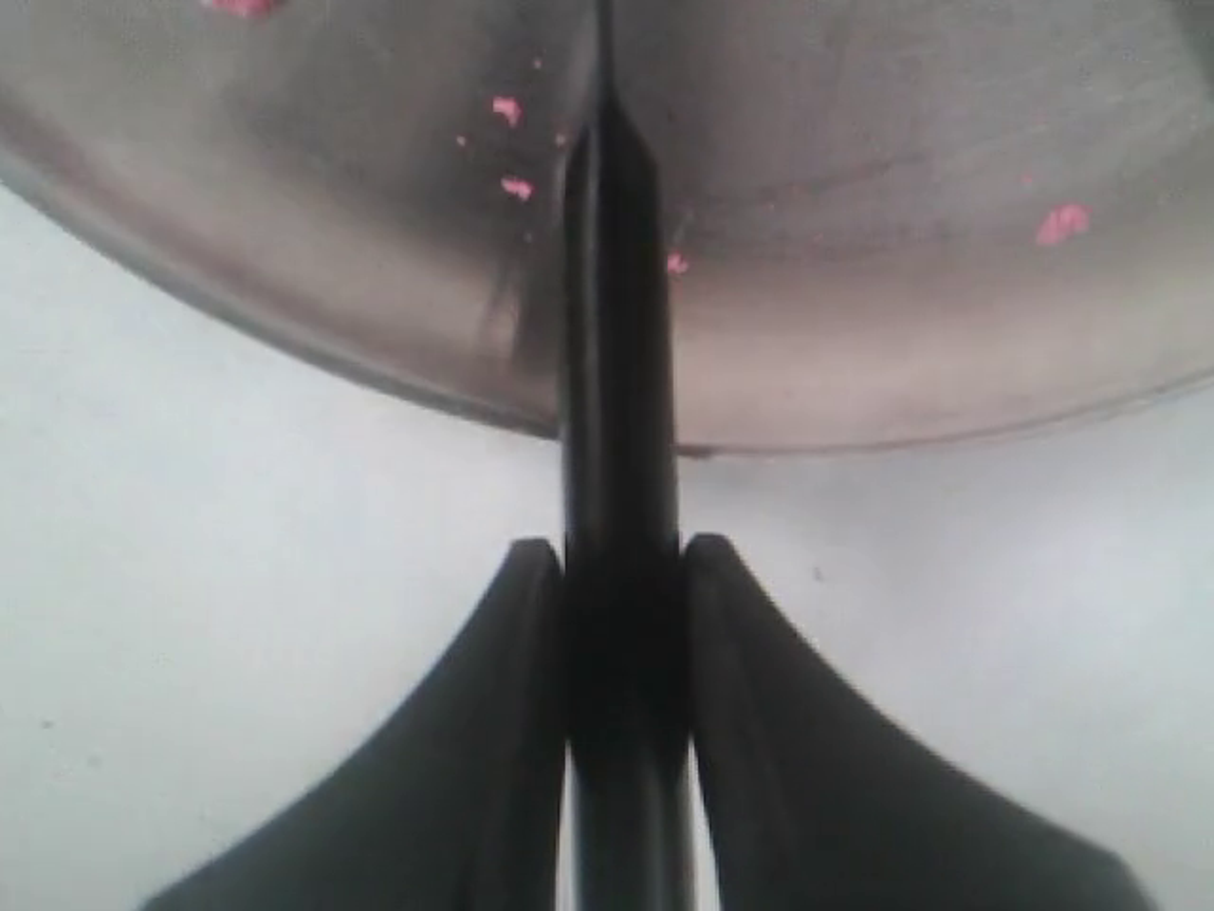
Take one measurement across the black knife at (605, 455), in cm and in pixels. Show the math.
True size ≈ 1.4 cm
Edge pixels: (564, 457), (674, 454)
Size in pixels = √((674 - 564)² + (457 - 454)²) = 110 px
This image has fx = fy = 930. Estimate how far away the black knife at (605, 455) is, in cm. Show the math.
Distance = focal length · true size / size in pixels = 930 · 1.4 / 110 = 11.8 cm
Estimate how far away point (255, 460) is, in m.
0.156
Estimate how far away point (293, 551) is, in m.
0.166
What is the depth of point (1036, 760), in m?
0.188
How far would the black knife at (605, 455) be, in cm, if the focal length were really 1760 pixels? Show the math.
Distance = focal length · true size / size in pixels = 1760 · 1.4 / 110 = 22.4 cm
